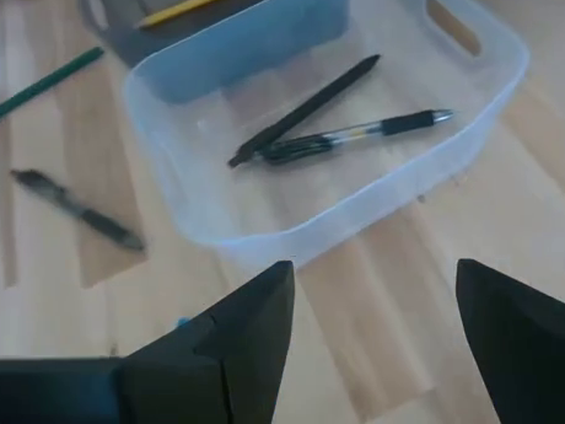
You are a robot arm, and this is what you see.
side shift to align with the pen at (281, 153): left: 49 mm
sideways alignment to the yellow pencil: left: 177 mm
the yellow pencil distance along gripper axis: 316 mm
